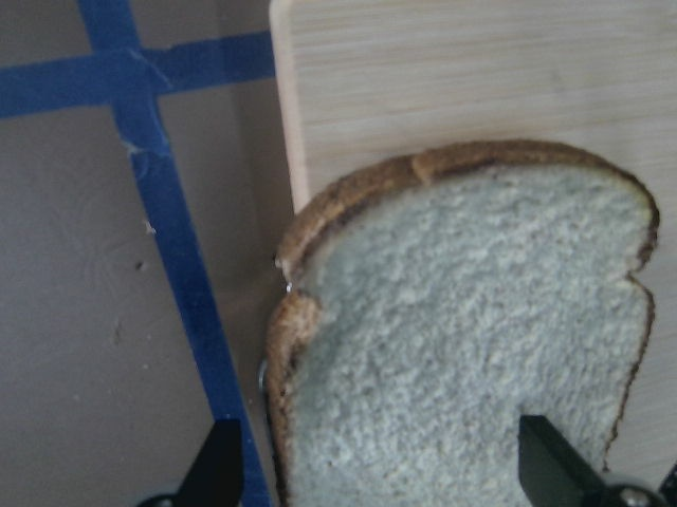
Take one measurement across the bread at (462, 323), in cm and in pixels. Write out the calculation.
Actual size ≈ 10.0 cm
Endpoints: (271, 323), (650, 323)
Size in the image = 650 - 271 = 379 px
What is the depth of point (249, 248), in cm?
13.1
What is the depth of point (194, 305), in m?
0.13
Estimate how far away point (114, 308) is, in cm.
13.0
